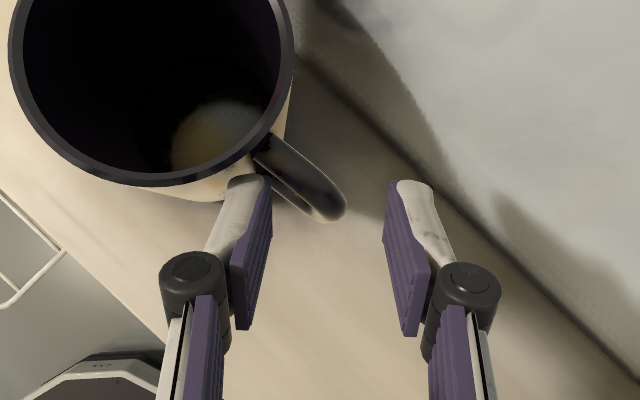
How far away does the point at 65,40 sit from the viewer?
0.143m

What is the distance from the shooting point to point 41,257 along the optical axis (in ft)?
4.456

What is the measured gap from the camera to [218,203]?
218 millimetres

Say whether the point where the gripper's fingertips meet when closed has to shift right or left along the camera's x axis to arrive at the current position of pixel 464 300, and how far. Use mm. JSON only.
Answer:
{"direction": "right", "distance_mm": 29}

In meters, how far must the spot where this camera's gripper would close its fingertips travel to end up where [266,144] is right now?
0.034

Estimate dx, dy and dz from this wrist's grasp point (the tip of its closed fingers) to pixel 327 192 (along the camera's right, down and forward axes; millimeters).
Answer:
(0, -13, 5)

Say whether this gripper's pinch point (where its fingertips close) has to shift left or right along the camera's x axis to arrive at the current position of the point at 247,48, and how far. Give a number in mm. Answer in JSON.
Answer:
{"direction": "left", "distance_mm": 34}

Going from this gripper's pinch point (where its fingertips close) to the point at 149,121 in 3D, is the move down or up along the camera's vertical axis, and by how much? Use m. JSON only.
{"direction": "up", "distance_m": 0.048}

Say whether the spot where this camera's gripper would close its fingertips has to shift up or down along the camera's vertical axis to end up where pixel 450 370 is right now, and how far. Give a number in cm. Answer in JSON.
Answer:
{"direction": "down", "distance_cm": 2.2}

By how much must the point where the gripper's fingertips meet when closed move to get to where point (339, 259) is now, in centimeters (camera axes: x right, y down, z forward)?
(0.7, 2.0, 8.6)

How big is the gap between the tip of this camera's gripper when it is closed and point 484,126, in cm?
6.6

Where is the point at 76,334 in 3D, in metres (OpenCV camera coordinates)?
(-0.751, 0.415, 1.352)

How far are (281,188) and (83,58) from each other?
89 mm

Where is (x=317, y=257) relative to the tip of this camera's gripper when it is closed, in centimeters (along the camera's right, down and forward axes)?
(-0.4, 1.9, 8.5)

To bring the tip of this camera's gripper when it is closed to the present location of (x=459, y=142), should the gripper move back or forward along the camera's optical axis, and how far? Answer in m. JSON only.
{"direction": "forward", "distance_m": 0.036}

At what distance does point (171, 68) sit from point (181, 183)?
0.374ft

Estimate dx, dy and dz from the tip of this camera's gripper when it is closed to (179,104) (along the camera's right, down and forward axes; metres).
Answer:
(-0.071, -0.057, 0.078)

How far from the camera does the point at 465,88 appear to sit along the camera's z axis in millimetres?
140

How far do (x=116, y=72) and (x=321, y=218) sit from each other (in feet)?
0.349

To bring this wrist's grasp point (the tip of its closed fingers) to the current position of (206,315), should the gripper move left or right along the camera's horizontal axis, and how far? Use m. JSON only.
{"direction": "left", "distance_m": 0.026}
